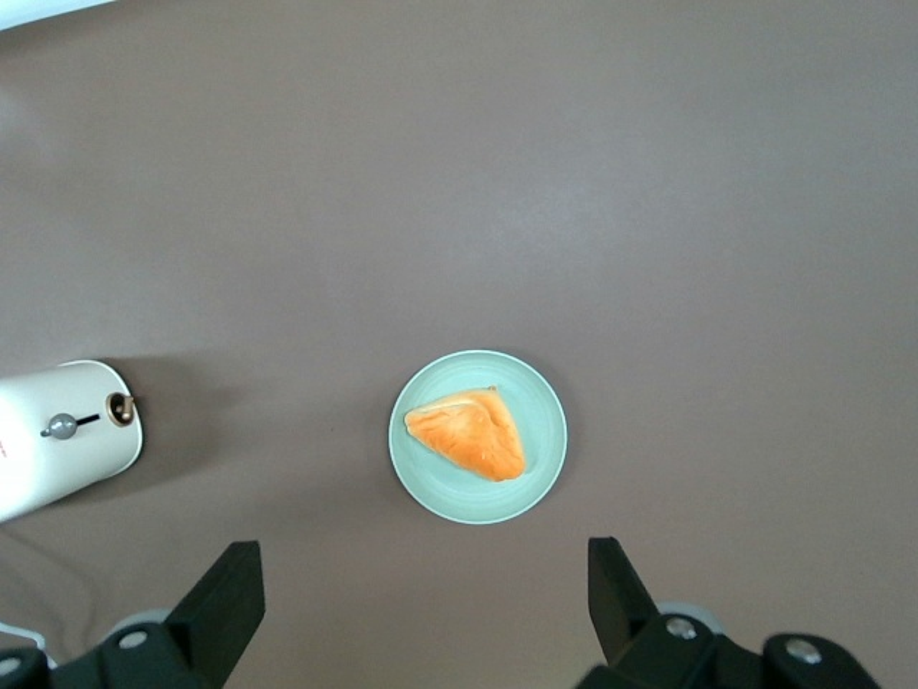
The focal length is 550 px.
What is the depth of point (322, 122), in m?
0.614
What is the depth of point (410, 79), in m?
0.609
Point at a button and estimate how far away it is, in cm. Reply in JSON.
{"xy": [63, 425], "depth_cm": 50.2}
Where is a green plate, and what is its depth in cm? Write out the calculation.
Location: (538, 422)
Edge pixels: (389, 437), (565, 437)
Apparent span = 565 - 389 = 176 px
True span ≈ 19.9 cm
Distance = focal length * true span / apparent span = 550 * 19.9 / 176 = 62.2 cm
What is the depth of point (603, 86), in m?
0.606
